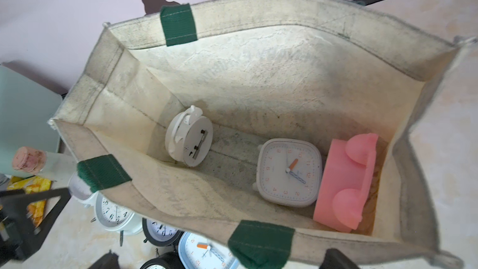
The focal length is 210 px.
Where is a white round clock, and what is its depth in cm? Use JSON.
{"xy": [188, 137], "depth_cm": 35.5}
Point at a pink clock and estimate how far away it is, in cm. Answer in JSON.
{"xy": [347, 184], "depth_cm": 22.5}
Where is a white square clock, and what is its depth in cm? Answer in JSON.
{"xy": [288, 173], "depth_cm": 31.8}
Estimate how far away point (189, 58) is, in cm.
26.1
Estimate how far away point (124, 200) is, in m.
0.19
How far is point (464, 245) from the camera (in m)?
0.26
